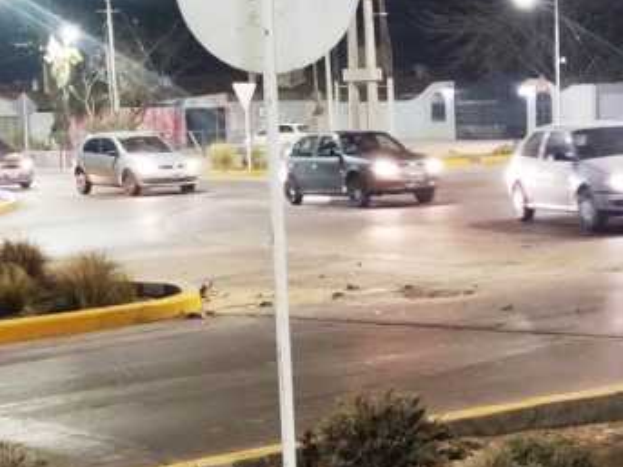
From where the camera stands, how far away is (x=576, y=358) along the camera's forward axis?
9667mm

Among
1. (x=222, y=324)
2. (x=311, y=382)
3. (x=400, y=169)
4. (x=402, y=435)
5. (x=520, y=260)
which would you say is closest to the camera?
(x=402, y=435)

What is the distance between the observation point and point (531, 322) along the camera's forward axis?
459 inches

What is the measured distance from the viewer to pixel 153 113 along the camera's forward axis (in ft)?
205

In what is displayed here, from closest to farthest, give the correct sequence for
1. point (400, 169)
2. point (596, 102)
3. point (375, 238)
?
point (375, 238) → point (400, 169) → point (596, 102)

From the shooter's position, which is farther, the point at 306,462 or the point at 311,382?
the point at 311,382

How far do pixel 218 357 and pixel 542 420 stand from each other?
3859mm

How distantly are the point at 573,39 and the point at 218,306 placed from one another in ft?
194

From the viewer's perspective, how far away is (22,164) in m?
38.6

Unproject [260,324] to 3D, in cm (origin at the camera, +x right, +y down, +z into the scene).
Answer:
(-46, 84, 1262)

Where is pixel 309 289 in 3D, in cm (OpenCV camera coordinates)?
(-1, 62, 1504)

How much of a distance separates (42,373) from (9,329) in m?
1.80

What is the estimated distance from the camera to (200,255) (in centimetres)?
1940

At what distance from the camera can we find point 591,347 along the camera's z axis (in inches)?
398

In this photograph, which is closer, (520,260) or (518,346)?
(518,346)

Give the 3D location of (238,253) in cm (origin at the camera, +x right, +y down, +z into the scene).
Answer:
(-101, 29, 1953)

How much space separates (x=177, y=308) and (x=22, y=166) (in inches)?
1027

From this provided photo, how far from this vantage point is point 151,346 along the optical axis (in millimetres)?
11582

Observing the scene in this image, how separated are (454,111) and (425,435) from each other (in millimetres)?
59133

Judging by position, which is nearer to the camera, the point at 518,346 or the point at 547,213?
the point at 518,346

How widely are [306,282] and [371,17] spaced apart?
21661 millimetres

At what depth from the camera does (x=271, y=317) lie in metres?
13.0

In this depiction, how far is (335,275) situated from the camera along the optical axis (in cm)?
1629
